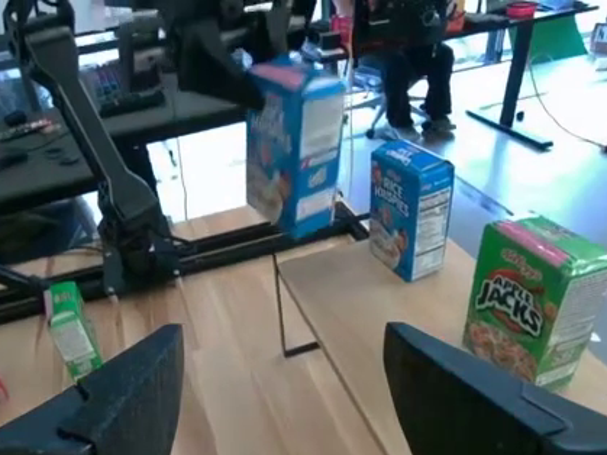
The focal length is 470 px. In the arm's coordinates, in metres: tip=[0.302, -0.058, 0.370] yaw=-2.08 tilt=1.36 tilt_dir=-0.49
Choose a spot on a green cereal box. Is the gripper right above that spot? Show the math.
Green cereal box: at (543, 273)
Spot straight below the gripper: below the picture
Offset right in the picture ≈ 0.171 m
Offset up in the picture ≈ 0.169 m
Picture right, in the arm's axes = (cos(yaw), sin(yaw)) = (cos(-2.08), sin(-2.08)) = (-0.487, -0.873)
Picture up, in the arm's axes = (-sin(yaw), cos(yaw)) = (0.873, -0.487)
Move = offset right × picture right + offset up × picture up = 0.171 × (-0.487, -0.873) + 0.169 × (0.873, -0.487) = (0.064, -0.232) m
New position = tip + move = (0.302, -0.058) + (0.064, -0.232) = (0.366, -0.290) m
Length of the move = √(0.064² + (-0.232)²) = 0.241 m
Lined up (within 0.02 m)? 0.241 ≥ 0.02, so no
